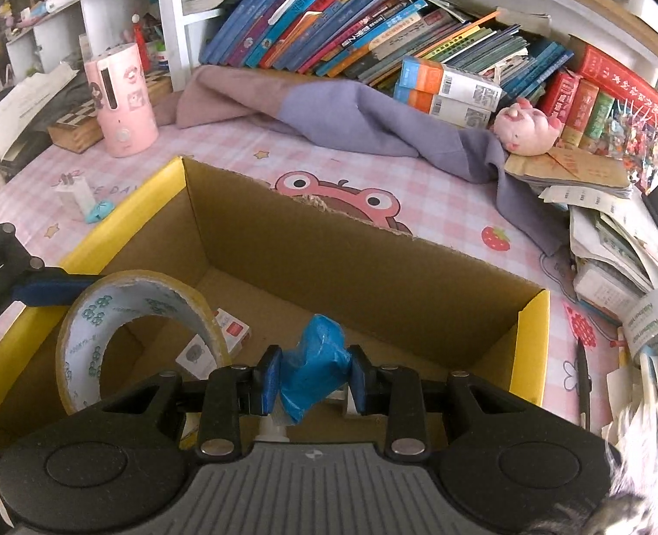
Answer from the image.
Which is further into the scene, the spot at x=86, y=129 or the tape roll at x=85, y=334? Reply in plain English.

The spot at x=86, y=129 lies farther out.

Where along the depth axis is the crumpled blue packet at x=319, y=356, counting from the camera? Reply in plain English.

I'd estimate 12.5 cm.

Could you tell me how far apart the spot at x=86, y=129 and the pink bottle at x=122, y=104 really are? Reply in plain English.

Around 14.5 cm, point to point.

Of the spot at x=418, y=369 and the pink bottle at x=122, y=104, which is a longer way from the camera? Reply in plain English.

Looks like the pink bottle at x=122, y=104.

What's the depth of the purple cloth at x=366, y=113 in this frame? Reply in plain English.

Approximately 41.2 cm.

